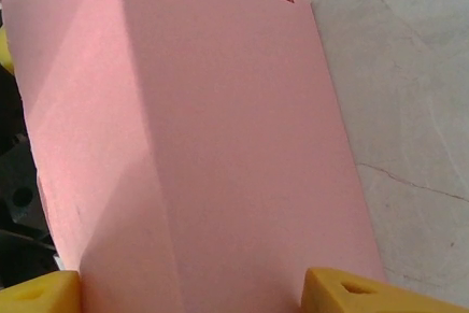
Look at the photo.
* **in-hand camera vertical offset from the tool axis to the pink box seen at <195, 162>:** Up: 31 mm
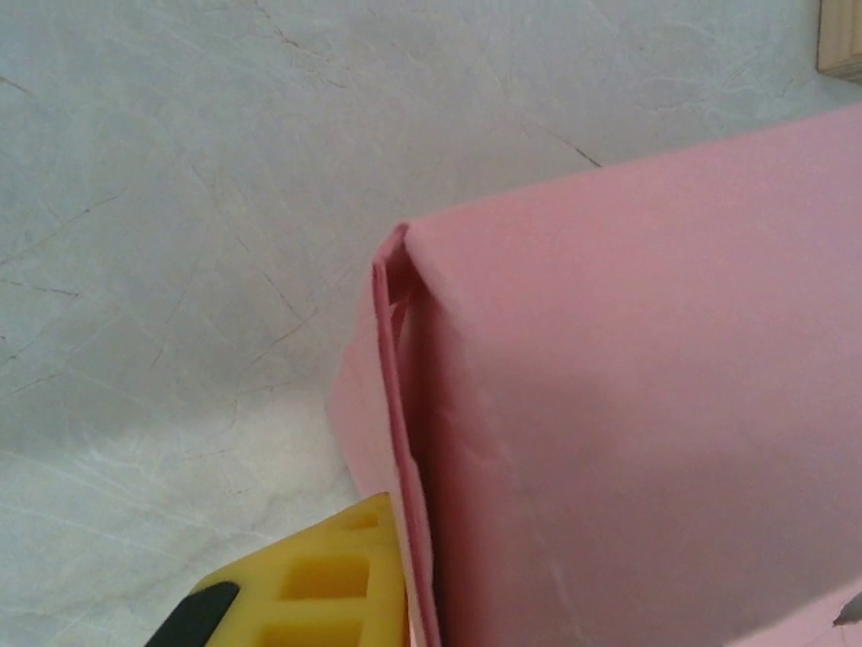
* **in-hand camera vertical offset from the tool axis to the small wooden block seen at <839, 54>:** Up: 77 mm
